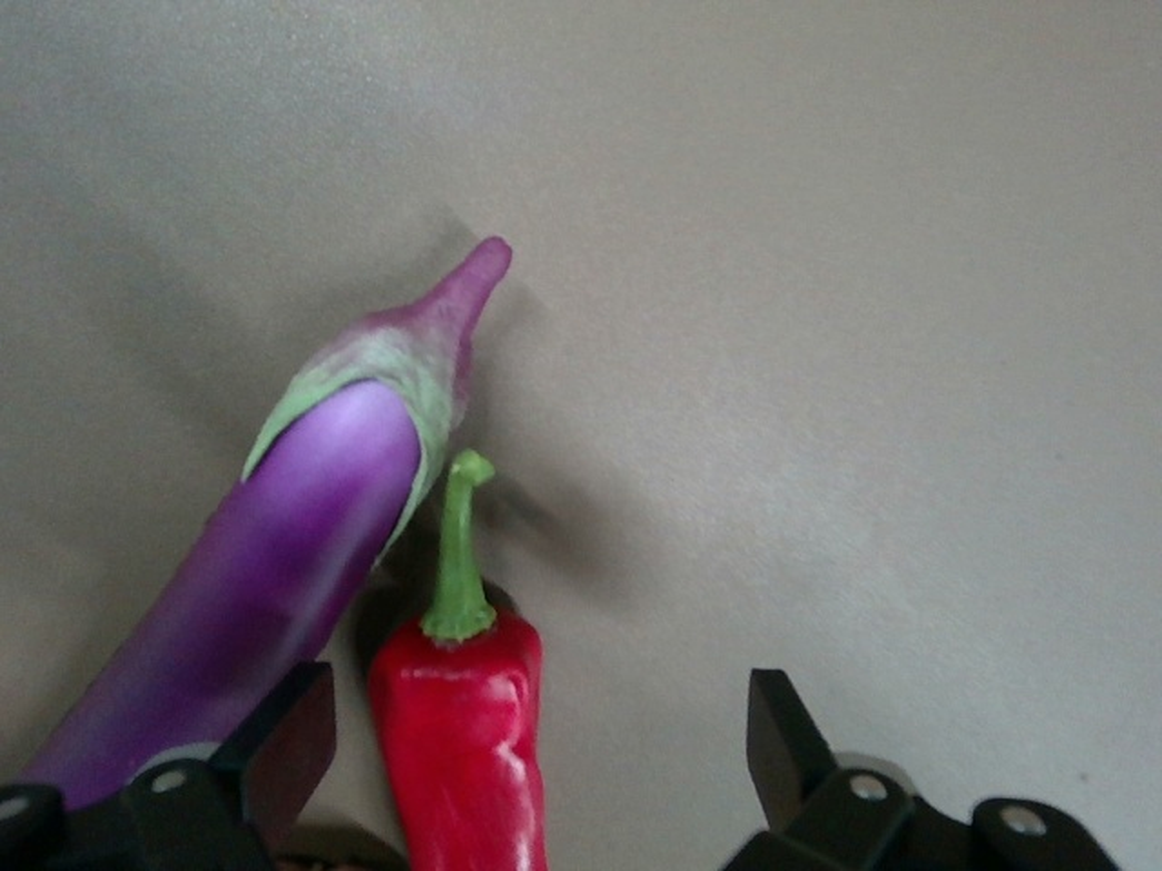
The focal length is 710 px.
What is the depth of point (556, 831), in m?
0.203
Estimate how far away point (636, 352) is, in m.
0.180
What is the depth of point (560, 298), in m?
0.175
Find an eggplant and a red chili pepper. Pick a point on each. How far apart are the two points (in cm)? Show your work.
Eggplant: at (275, 581), depth ≈ 13.7 cm
Red chili pepper: at (463, 744), depth ≈ 16.3 cm
Offset across the image ≈ 5.4 cm
Depth offset = 16.3 - 13.7 = 2.6 cm
Distance = √(offset across the image² + depth offset²) = √(5.4² + 2.6²) = 6.0 cm
